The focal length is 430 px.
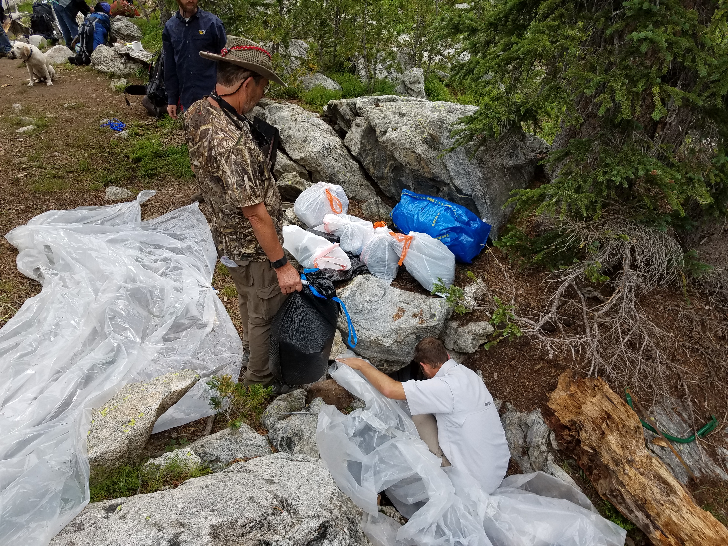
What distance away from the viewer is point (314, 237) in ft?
14.2

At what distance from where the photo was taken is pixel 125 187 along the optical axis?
556 centimetres

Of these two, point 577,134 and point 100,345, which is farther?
point 577,134

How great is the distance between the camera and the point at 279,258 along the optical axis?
8.75 feet

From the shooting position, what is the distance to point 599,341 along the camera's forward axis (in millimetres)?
3350

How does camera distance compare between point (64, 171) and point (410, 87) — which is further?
point (410, 87)

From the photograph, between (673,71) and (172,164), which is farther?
(172,164)

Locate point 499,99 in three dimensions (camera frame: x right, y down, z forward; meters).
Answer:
(1.24, -1.59, 3.93)

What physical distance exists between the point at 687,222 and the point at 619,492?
85.3 inches

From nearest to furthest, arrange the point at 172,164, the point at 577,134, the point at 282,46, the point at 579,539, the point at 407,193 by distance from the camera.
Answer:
the point at 579,539 < the point at 577,134 < the point at 407,193 < the point at 172,164 < the point at 282,46

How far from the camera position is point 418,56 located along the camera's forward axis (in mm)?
10164

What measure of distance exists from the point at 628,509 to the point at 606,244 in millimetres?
1870

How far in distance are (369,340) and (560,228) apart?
1.84 m

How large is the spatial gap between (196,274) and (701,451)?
4.29 meters

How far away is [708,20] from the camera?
3.12 m

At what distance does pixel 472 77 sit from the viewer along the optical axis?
383cm

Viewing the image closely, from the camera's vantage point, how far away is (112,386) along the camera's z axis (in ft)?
9.25

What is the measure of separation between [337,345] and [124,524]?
7.67 ft

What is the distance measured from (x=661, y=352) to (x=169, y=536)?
345 cm

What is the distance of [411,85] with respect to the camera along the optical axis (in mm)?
8734

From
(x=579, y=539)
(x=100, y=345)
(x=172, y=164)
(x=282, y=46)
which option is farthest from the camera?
(x=282, y=46)

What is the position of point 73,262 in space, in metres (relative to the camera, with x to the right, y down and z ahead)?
(-2.52, -0.09, 3.73)

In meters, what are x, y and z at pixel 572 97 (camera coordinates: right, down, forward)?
(1.55, -1.31, 3.21)
